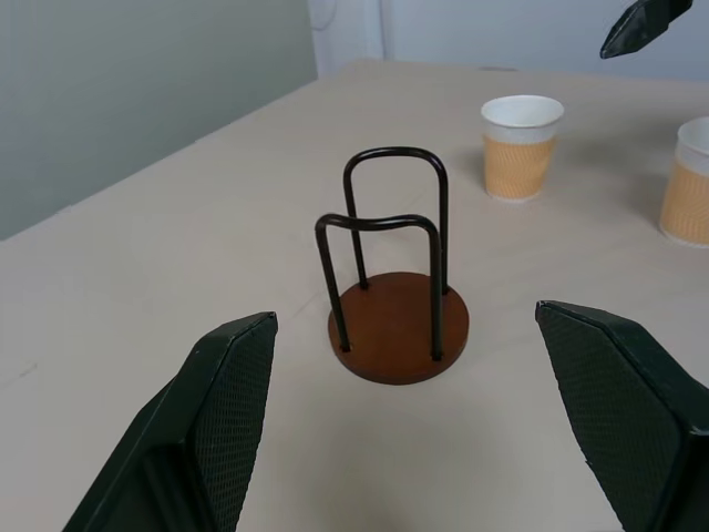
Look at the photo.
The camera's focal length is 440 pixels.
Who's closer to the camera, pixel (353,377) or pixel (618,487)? Pixel (618,487)
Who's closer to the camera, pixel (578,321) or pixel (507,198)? Pixel (578,321)
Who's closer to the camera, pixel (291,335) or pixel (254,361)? Pixel (254,361)
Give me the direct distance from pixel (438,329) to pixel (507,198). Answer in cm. Approx. 21.2 cm
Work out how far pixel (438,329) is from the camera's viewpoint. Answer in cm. Approx. 27.2 cm
